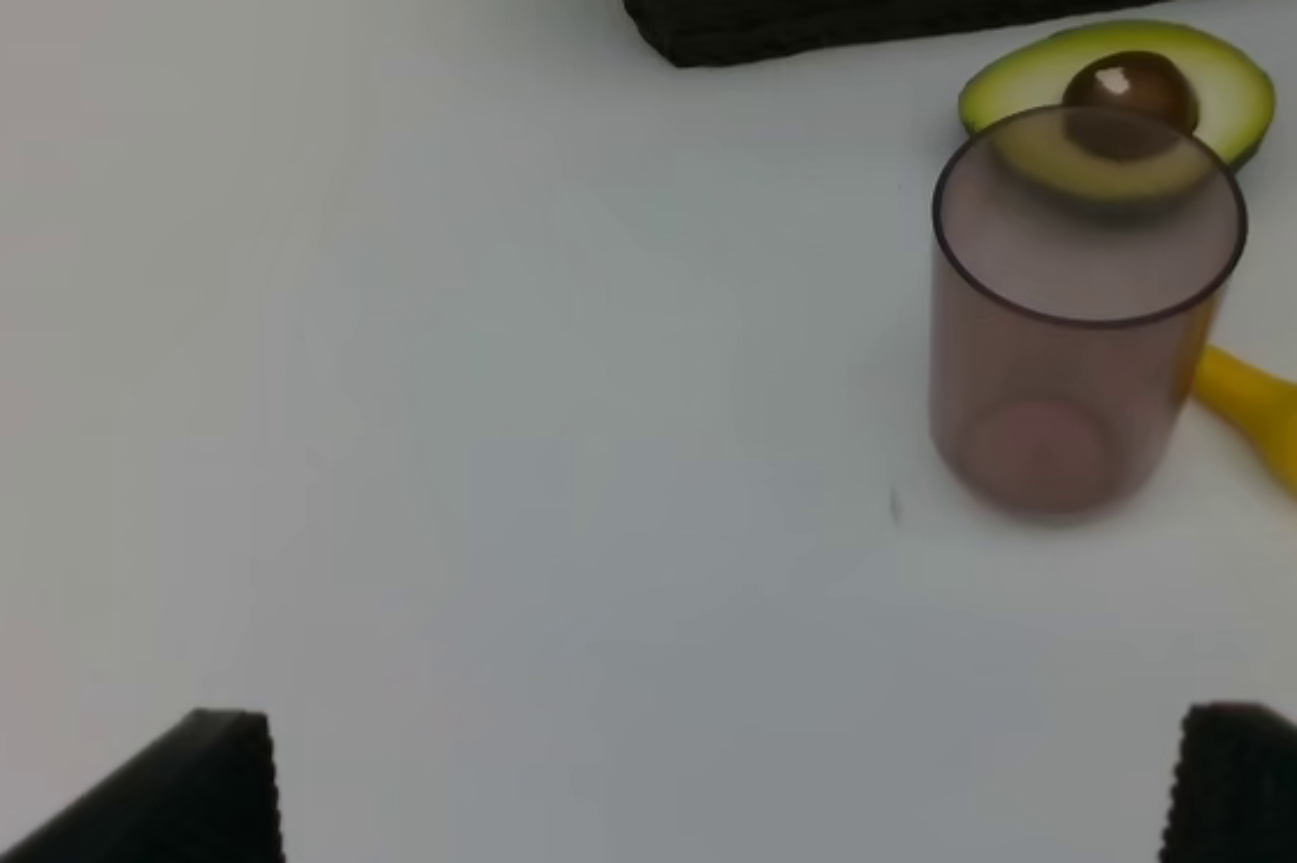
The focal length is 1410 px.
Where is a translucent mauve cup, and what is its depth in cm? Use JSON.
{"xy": [1082, 346], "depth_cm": 30.3}
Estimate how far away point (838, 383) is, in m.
0.402
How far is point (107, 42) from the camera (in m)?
0.504
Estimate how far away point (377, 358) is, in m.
0.416
